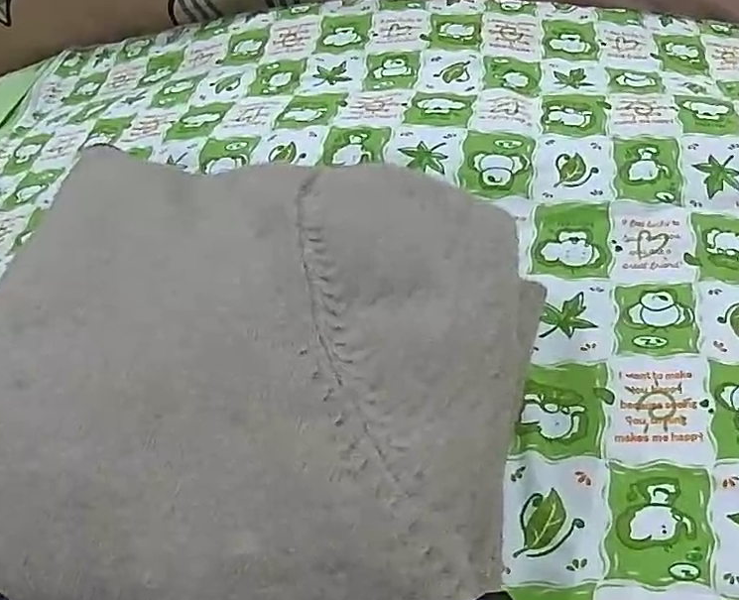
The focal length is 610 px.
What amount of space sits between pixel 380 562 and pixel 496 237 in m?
0.13

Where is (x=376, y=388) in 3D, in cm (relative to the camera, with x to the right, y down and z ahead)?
(0.2, 2.5, 17.4)

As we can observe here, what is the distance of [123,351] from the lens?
194 millimetres

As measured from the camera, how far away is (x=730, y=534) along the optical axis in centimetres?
16.1

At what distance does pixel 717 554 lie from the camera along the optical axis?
15.7 cm

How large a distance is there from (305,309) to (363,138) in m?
0.17

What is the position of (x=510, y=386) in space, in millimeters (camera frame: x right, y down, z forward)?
(43, 25, 184)

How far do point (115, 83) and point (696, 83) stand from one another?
1.446 ft

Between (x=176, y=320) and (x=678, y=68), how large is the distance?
35.4 centimetres

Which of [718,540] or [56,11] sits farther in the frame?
[56,11]

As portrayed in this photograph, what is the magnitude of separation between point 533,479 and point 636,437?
1.63 inches

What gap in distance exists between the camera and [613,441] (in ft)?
0.66

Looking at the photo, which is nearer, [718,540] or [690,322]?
[718,540]

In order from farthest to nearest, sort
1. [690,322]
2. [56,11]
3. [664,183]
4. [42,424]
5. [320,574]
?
[56,11] > [664,183] > [690,322] > [42,424] > [320,574]

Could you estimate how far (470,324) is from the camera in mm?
193

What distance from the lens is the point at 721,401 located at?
0.20 metres

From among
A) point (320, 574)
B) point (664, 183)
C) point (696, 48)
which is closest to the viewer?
point (320, 574)

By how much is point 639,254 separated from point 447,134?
0.399ft

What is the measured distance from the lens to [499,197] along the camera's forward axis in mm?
301

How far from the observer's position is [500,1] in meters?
0.41

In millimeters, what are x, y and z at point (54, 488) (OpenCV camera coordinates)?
(-92, 53, 157)

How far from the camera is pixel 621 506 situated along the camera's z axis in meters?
0.18
